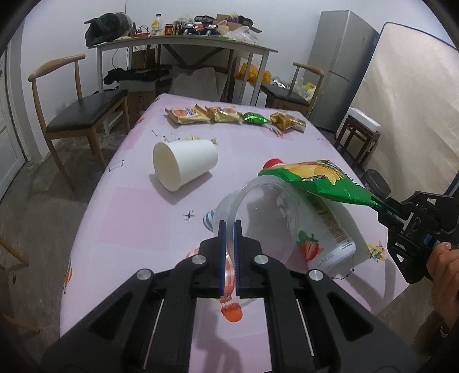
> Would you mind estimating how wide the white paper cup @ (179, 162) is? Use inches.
Roughly 2.3 inches.
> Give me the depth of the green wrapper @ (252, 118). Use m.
The depth is 0.481 metres.
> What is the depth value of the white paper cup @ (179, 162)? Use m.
It's 0.215 metres away.
